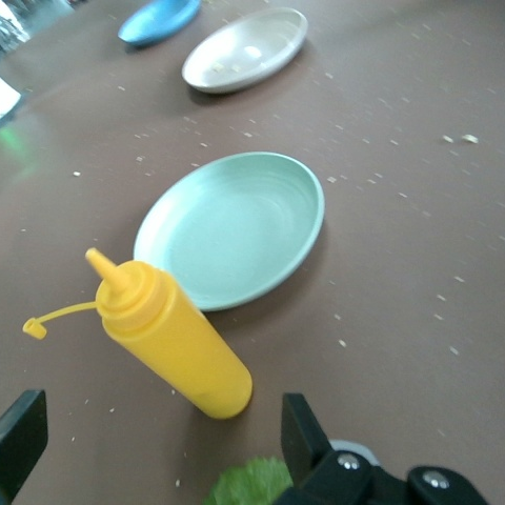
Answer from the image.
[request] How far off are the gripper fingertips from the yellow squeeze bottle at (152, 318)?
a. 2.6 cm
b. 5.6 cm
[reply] b. 5.6 cm
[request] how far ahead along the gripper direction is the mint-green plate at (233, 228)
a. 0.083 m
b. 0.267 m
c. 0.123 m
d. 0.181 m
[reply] b. 0.267 m
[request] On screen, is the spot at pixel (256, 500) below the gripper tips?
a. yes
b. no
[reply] a. yes
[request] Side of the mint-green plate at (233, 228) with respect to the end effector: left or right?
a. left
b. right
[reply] b. right
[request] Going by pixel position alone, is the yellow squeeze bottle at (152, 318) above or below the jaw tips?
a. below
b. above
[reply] b. above
